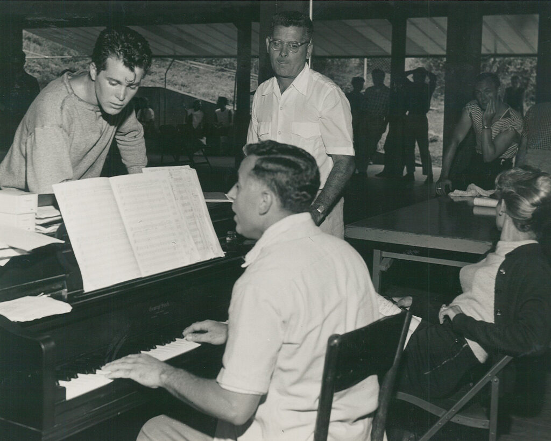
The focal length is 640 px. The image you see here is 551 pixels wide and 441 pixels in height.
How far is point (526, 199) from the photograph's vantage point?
243 centimetres

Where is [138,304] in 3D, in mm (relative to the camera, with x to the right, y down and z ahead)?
(-448, 274, 2096)

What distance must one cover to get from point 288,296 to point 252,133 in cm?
217

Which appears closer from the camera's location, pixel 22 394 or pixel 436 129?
pixel 22 394

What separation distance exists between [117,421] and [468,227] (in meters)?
2.07

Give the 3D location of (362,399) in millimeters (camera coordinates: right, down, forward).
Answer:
(236, 488, 1741)

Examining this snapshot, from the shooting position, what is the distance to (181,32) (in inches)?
376

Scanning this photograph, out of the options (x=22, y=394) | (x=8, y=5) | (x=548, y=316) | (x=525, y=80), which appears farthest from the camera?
(x=525, y=80)

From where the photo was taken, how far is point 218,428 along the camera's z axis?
1.79 meters

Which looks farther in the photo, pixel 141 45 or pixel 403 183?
pixel 403 183

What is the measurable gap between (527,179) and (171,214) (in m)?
1.34

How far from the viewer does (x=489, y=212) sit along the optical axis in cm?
409

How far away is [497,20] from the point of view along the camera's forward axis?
11.9 meters

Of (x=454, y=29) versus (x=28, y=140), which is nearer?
(x=28, y=140)

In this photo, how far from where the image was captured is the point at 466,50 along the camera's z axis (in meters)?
9.77

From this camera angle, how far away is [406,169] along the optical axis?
13.2 m

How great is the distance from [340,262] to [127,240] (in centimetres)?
75

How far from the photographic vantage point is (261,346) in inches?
57.9

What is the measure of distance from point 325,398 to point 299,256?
1.11ft

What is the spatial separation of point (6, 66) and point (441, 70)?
35.3 feet

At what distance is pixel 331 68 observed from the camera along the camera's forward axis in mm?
13703

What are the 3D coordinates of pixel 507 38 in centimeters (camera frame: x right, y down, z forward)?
(461, -362, 1274)

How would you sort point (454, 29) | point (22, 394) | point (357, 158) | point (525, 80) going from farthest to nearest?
point (525, 80) → point (357, 158) → point (454, 29) → point (22, 394)
